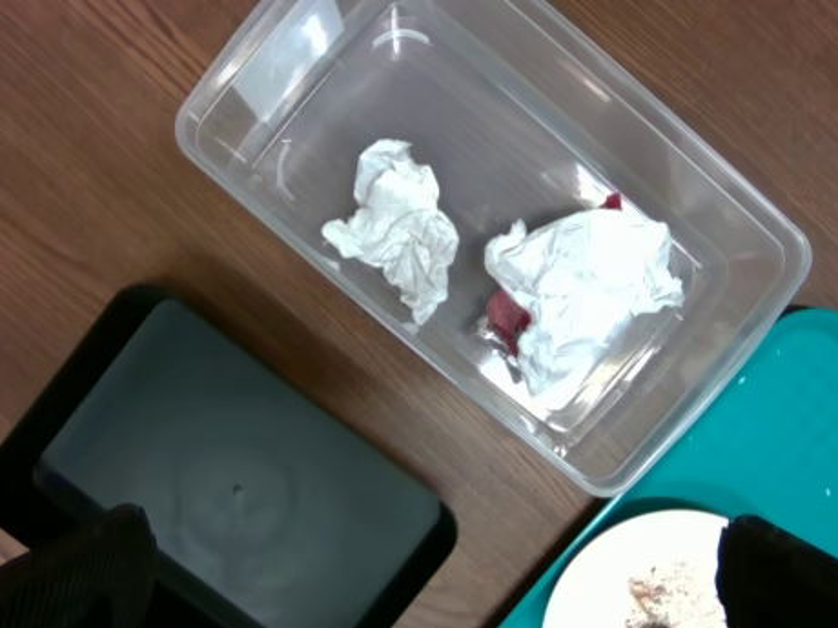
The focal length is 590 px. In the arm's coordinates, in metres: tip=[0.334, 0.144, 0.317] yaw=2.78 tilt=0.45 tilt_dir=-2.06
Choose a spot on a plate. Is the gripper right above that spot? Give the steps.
Plate: at (674, 536)
Where the gripper would land: (411, 371)
Gap right in the image ≈ 0.186 m
Gap up in the image ≈ -0.116 m
Image right, in the arm's axes = (cos(yaw), sin(yaw)) = (cos(2.78), sin(2.78)) = (-0.935, 0.354)
Image up, in the arm's axes = (-sin(yaw), cos(yaw)) = (-0.354, -0.935)
Move = gap right * image right + gap up * image up = 0.186 * (-0.935, 0.354) + (-0.116) * (-0.354, -0.935) = (-0.133, 0.174) m
Target = tip + move = (0.334, 0.144) + (-0.133, 0.174) = (0.201, 0.318) m
Length of the move = sqrt((-0.133)^2 + 0.174^2) = 0.219 m
Lined up (within 0.02 m)? 0.219 >= 0.02, so no
